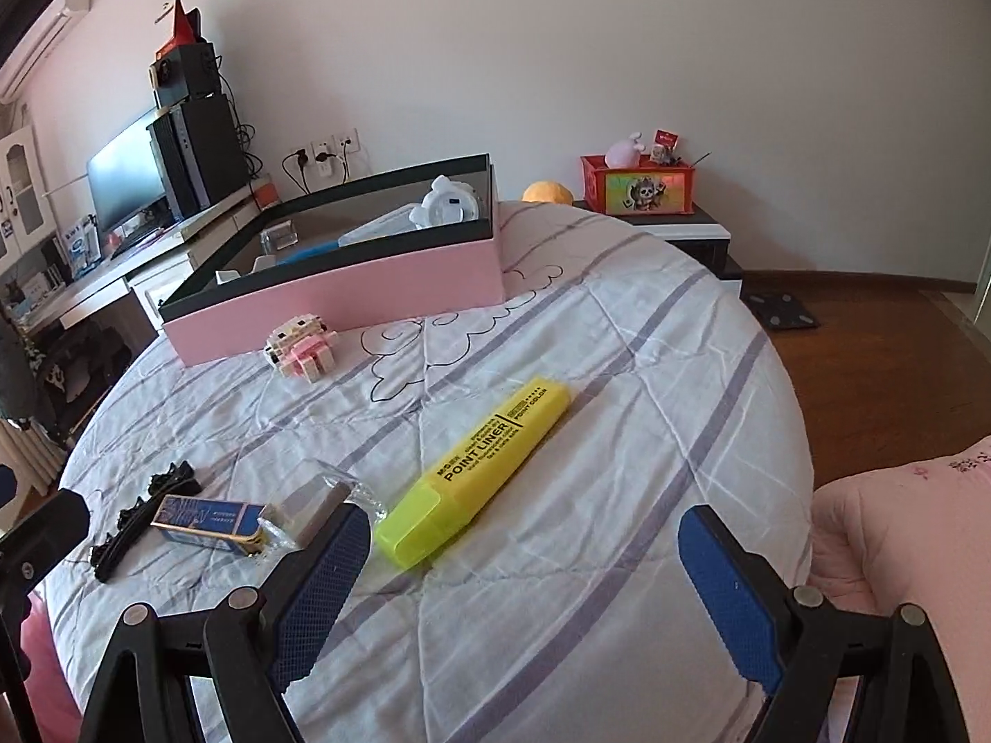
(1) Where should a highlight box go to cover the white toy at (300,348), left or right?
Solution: Left.
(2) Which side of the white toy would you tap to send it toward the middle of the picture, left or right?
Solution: Left.
